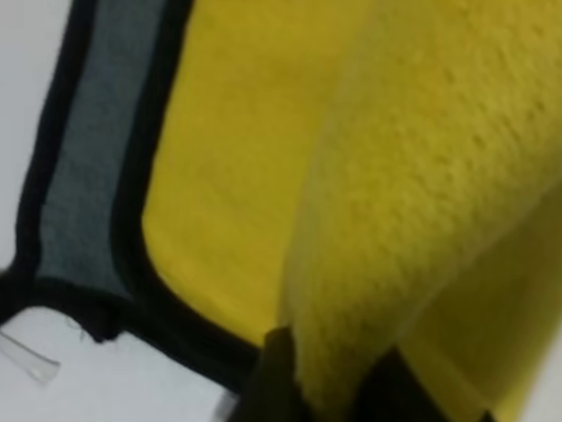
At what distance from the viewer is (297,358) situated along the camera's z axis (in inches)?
4.28

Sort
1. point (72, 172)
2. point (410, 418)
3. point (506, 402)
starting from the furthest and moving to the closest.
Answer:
point (72, 172) → point (506, 402) → point (410, 418)

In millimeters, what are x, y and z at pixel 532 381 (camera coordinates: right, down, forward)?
(63, 43, 210)

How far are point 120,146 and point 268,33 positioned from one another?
55 millimetres

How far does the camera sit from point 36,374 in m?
0.258

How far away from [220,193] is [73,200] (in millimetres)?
50

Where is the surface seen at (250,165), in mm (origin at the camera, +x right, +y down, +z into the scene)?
(-8, -12, 222)

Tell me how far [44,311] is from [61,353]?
14 mm

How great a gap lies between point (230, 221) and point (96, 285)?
48mm

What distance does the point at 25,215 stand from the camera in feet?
0.835

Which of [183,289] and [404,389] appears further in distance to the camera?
[183,289]

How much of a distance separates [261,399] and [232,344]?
127 mm

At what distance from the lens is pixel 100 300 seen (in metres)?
0.245

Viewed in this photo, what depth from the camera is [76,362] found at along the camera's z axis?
0.834 ft

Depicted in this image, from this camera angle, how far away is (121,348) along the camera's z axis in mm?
249

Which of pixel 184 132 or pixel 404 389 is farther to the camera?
pixel 184 132

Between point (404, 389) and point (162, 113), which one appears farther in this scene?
point (162, 113)

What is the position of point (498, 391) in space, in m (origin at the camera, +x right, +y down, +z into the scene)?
(0.053, 0.044, 0.204)

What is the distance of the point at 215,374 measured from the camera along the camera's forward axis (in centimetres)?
23.2

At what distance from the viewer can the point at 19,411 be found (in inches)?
10.23

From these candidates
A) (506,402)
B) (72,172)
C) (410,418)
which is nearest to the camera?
(410,418)

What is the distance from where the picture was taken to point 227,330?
0.227 metres

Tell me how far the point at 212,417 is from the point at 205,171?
0.071m
